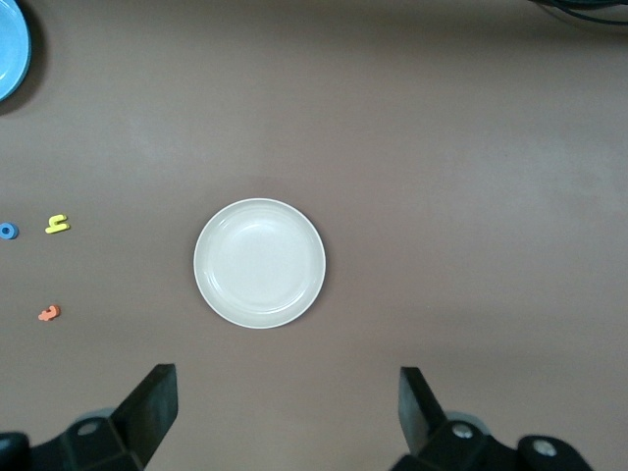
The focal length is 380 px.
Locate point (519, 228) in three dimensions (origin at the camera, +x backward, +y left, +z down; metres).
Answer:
(-0.596, -0.321, -0.014)

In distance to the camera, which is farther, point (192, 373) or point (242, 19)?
point (192, 373)

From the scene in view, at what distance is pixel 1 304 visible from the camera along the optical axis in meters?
0.60

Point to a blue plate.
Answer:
(11,50)

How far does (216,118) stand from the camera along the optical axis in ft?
1.91

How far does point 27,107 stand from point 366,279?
1.929 ft

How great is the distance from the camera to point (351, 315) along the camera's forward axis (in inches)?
23.79

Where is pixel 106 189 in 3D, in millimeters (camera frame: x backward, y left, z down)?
(-590, 328, -74)

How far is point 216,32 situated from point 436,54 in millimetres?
337

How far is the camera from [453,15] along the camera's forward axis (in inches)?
22.57

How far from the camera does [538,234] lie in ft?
1.96

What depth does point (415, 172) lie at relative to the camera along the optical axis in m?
0.59

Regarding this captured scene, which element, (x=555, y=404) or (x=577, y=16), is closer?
(x=577, y=16)

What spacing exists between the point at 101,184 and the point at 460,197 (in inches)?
22.11

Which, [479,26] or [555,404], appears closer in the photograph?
[479,26]

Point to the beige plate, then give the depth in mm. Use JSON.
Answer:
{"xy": [260, 261], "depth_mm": 595}

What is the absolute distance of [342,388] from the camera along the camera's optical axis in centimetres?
61.2

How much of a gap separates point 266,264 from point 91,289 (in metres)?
0.28

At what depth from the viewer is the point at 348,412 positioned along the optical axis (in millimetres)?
615
